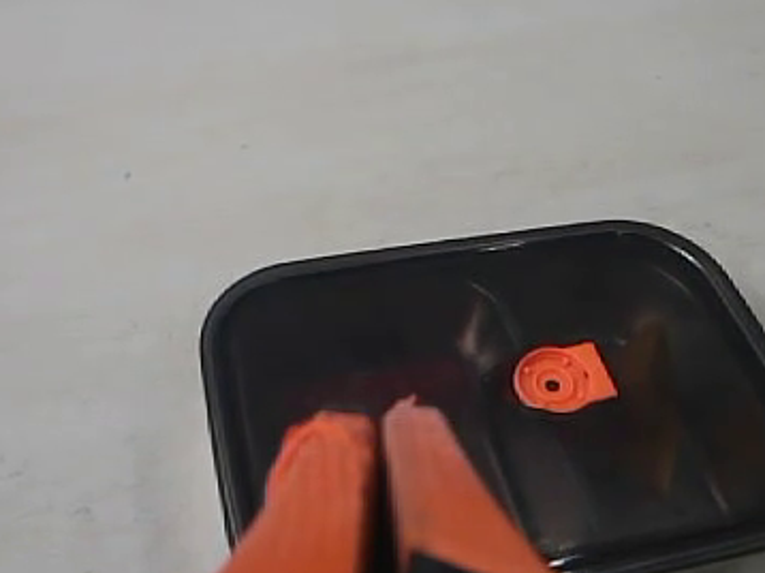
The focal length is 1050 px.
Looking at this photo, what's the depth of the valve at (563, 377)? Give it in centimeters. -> about 41 cm
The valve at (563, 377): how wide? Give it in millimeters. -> about 36 mm
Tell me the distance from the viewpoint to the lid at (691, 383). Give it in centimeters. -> about 45 cm
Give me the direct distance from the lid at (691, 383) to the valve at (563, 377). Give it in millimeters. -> about 75 mm
